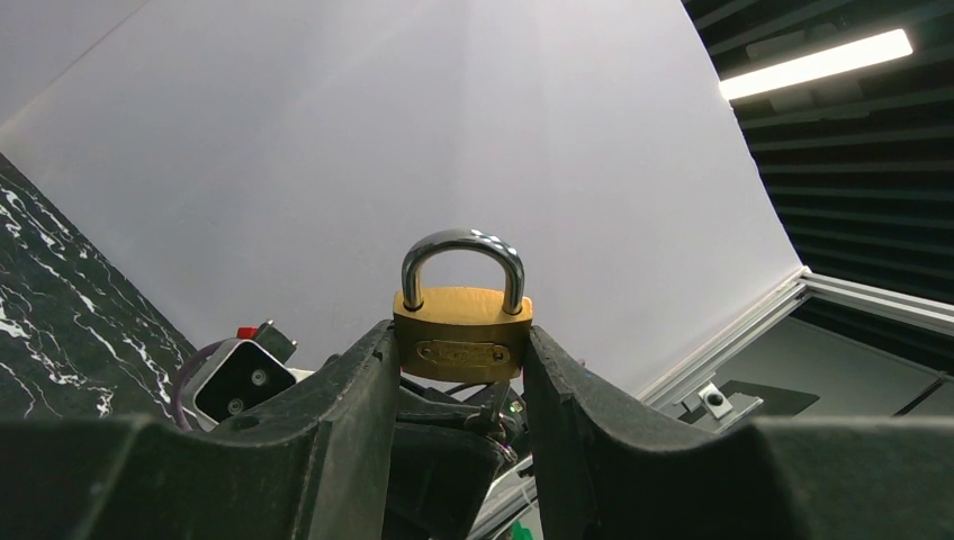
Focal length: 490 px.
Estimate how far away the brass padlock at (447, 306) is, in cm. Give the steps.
Physical size ≈ 3.7 cm
Edge pixels: (394, 306), (531, 306)
Apparent size = 531 − 394 = 137 px
Distance from the camera = focal length × physical size ÷ apparent size = 490 × 3.7 ÷ 137 = 13.2 cm
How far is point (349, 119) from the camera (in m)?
0.758
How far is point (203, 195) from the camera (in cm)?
76.9
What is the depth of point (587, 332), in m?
0.884
